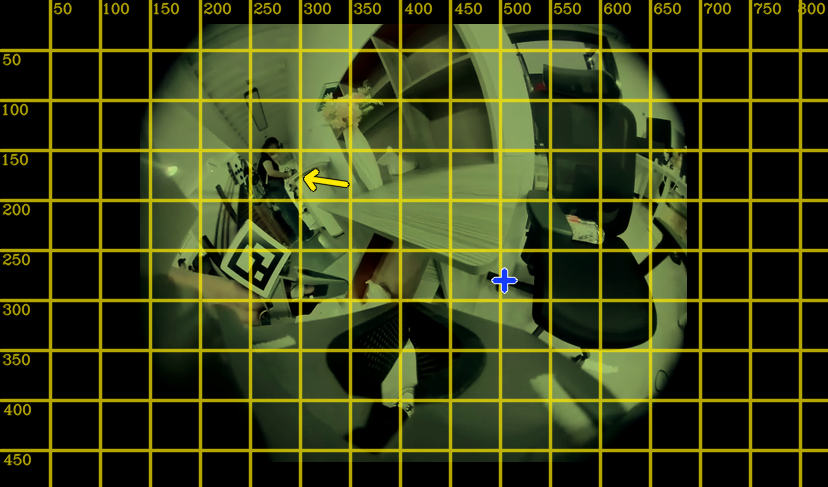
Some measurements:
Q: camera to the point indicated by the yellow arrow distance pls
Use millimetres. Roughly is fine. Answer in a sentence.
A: The distance between the camera and the point indicated by the yellow arrow comes out to 1019 mm.
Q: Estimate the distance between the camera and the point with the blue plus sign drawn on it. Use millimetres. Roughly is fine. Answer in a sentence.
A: From the viewpoint of this photo, the point with the blue plus sign drawn on it is 691 mm away.
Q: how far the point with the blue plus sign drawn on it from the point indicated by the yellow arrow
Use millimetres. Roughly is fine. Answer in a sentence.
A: The 3D distance between the point with the blue plus sign drawn on it and the point indicated by the yellow arrow comes to 1880 mm.
